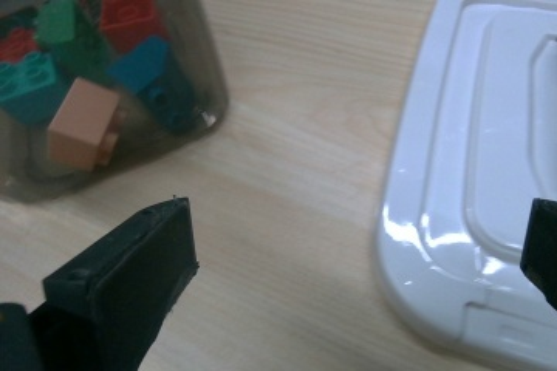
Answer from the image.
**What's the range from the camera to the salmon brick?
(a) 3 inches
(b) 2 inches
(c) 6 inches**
(c)

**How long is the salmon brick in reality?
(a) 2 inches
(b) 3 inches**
(a)

